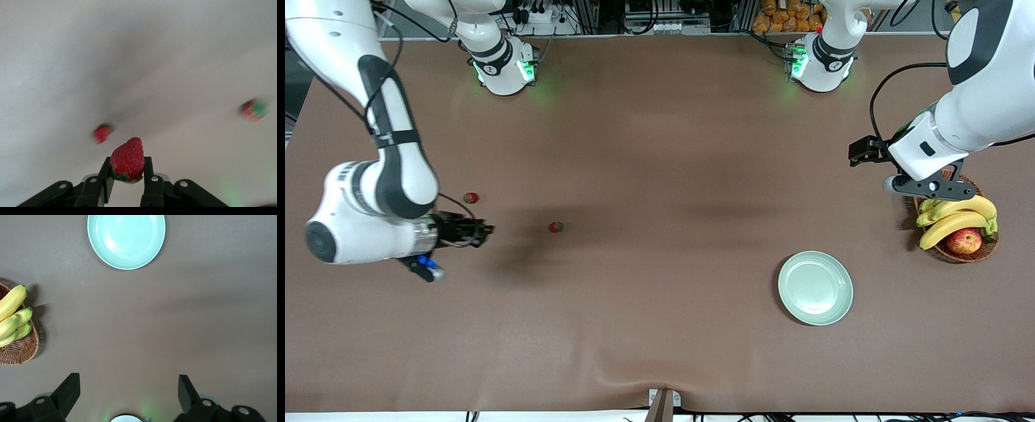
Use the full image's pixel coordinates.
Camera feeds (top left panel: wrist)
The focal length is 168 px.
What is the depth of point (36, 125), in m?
0.353
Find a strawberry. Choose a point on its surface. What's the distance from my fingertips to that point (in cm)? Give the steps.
Where the fingertips would meet: at (128, 165), depth ≈ 16.4 cm
Strawberry: at (128, 160), depth ≈ 13.4 cm
Ahead = object depth - fingertip depth = 13.4 - 16.4 = -3.0 cm
Right of the fingertips ≈ 0.1 cm
Down from the fingertips ≈ -1.5 cm
Straight-line distance = √(ahead² + right² + down²) = √((-3.0)² + 0.1² + (-1.5)²) = 3.4 cm
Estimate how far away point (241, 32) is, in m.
0.236
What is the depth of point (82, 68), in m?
0.277
